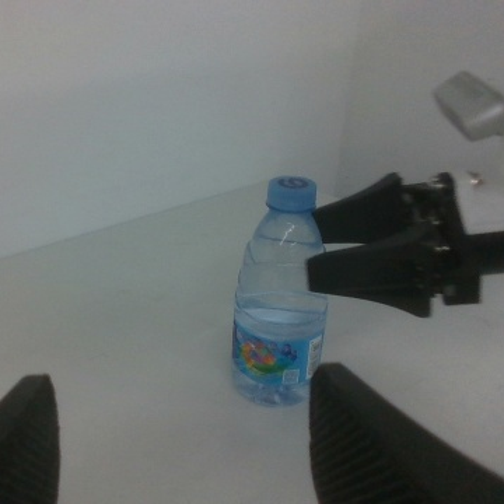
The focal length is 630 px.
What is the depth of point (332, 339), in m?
0.561
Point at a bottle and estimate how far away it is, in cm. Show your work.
Position in the image: (279, 310)
Opposite edges: (273, 405), (290, 176)
Apparent size = √((290 - 273)² + (405 - 176)²) = 230 px
Actual size ≈ 17.0 cm
Distance from the camera = focal length · actual size / apparent size = 630 · 17.0 / 230 = 46.6 cm
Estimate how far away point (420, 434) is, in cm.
8.7
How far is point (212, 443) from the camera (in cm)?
43.8
